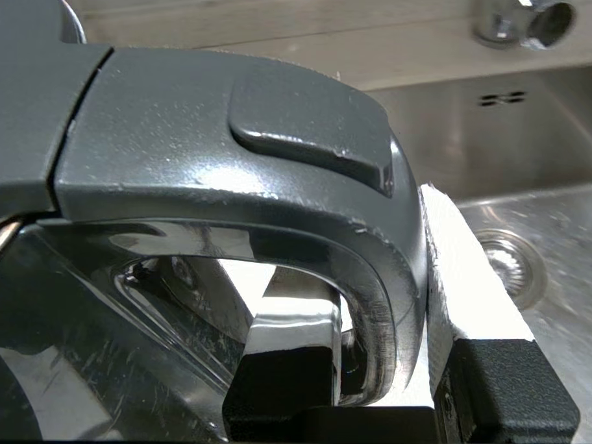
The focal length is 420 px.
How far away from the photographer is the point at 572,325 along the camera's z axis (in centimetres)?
47.1

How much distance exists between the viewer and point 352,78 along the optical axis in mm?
407

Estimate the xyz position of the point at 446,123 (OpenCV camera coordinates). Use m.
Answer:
(0.157, -0.104, 0.426)

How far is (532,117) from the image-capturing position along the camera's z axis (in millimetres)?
433

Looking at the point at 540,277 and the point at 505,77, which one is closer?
the point at 505,77

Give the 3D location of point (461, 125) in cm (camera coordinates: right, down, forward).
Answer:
(17.6, -10.2, 43.0)

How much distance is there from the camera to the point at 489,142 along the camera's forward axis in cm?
45.4

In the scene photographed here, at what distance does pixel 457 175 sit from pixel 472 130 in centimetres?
7.1

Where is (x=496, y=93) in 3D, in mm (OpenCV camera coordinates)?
(202, -130, 406)

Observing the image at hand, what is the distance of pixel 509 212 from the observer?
21.61 inches

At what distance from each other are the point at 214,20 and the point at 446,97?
9.11 inches

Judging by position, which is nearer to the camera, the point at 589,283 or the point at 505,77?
the point at 505,77

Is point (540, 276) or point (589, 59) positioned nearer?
point (589, 59)

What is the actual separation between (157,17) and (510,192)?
0.456 metres

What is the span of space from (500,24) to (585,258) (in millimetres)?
333

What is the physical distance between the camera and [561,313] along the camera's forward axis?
48.0 centimetres

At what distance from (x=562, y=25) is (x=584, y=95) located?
0.115 meters

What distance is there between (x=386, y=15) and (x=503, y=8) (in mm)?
105

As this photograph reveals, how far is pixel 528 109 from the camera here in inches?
16.66

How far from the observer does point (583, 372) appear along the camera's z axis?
1.449ft

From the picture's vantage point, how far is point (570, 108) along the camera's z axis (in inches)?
16.74
